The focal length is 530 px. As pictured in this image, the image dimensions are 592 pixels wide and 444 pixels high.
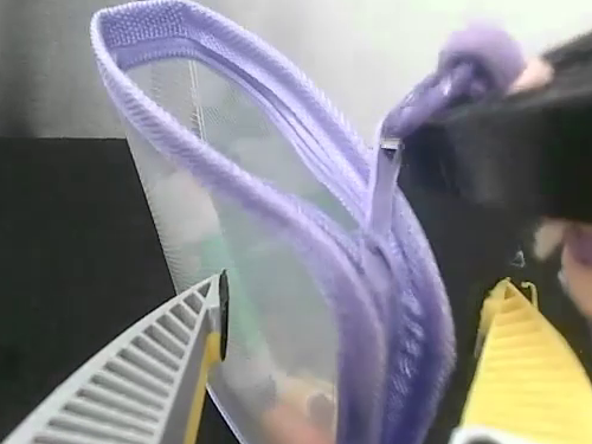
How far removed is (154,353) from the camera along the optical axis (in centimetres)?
10.5

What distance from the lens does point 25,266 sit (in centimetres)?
39.7

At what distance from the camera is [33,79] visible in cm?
50.8

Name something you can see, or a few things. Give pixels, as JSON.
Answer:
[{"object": "pouch", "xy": [261, 272]}]

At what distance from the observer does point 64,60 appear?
51.7cm

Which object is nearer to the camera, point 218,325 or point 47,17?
point 218,325

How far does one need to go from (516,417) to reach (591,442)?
11mm

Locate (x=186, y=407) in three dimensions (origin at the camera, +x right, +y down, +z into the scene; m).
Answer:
(-0.021, 0.035, 0.103)

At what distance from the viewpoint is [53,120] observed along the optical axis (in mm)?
533

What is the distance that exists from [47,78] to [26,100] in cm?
2.9

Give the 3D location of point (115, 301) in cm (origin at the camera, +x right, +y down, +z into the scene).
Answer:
(-12.9, 5.6, 38.5)

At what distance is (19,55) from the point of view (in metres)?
0.490

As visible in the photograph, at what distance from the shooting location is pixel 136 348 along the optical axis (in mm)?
105

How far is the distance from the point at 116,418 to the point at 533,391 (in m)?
0.069

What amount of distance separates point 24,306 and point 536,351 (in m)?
0.351

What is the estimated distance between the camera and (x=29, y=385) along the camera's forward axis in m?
0.316

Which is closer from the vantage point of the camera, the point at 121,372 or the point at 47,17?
the point at 121,372

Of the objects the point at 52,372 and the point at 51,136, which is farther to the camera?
the point at 51,136
